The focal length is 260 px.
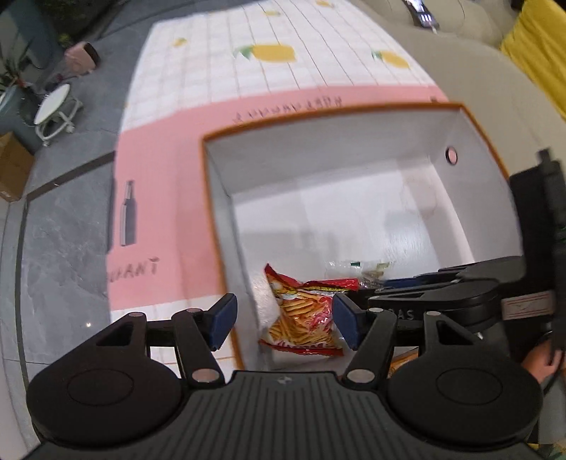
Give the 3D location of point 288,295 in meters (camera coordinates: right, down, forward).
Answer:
(0.004, 0.050, 0.218)

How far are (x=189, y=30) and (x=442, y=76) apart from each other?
1.963ft

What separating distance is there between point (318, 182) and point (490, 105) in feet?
1.499

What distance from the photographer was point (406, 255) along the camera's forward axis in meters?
0.285

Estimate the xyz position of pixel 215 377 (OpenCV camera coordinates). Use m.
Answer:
(-0.018, 0.037, 0.060)

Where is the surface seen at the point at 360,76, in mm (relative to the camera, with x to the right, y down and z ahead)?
(134, -279, 388)

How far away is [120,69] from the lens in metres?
1.048

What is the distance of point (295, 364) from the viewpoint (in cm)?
24.1

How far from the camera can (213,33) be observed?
0.455 metres

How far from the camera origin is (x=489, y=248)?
248mm

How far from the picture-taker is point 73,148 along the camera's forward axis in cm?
86.1

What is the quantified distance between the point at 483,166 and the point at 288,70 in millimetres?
343

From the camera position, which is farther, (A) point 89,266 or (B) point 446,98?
(A) point 89,266

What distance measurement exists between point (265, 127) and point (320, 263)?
151 millimetres

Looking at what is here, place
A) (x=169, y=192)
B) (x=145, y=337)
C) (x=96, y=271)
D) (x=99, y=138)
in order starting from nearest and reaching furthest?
1. (x=145, y=337)
2. (x=169, y=192)
3. (x=96, y=271)
4. (x=99, y=138)

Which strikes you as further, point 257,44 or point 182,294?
point 257,44

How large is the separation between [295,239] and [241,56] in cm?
37.5

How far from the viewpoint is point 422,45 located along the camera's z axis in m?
0.454

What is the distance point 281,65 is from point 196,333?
1.513 feet

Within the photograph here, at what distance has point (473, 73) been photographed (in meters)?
0.420

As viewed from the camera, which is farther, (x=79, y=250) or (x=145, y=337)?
(x=79, y=250)

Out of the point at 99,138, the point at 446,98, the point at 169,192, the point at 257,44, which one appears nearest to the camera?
the point at 169,192

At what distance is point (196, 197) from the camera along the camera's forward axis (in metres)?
0.309
